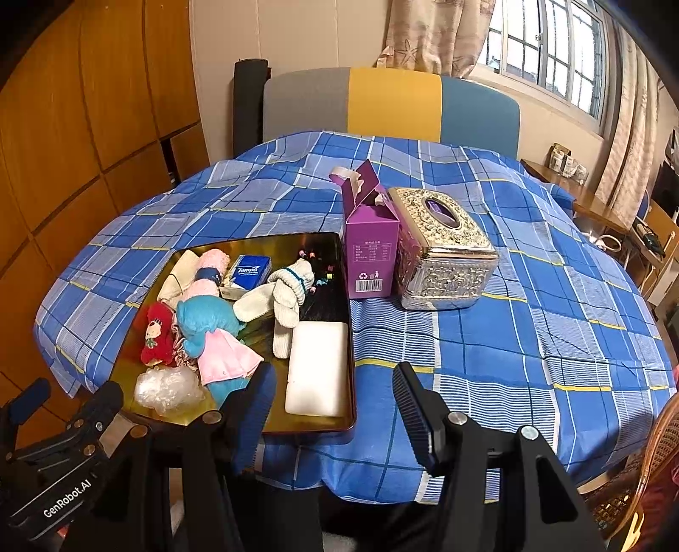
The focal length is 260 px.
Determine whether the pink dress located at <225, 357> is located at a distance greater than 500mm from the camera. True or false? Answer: False
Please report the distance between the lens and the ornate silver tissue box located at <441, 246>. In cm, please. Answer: About 26.6cm
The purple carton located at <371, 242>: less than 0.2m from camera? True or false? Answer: False
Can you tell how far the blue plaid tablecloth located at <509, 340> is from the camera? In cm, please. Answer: About 29.4cm
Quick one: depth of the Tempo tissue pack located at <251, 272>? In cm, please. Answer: About 34.5cm
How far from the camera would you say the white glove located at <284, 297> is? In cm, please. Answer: About 28.8cm
